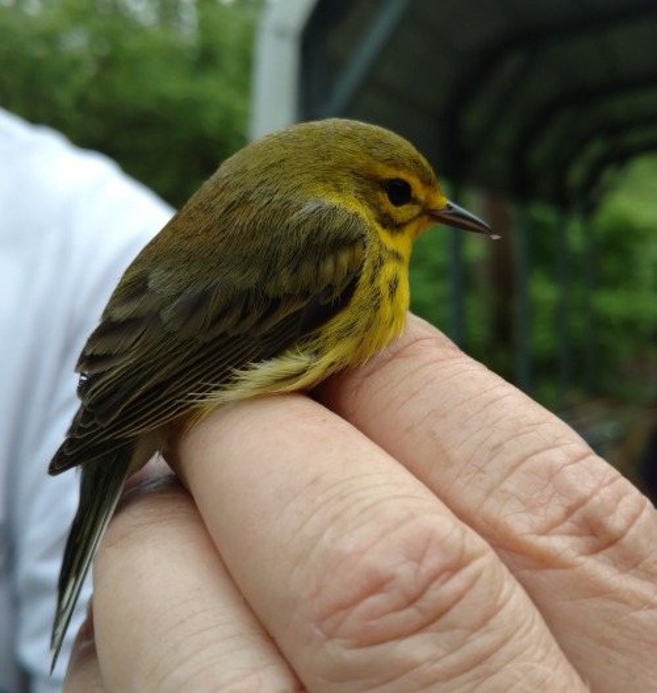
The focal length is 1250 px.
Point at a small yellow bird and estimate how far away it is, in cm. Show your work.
Pixel: (246, 301)
Endpoints: (53, 664), (404, 140)
Size in pixels = sqrt((404 - 53)^2 + (664 - 140)^2) = 631 px
Physical size: about 8.8 cm
Distance from the camera = focal length * physical size / size in pixels = 1250 * 8.8 / 631 = 17.4 cm
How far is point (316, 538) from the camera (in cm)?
14.2
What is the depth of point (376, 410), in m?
0.158
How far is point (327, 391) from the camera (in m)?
0.167
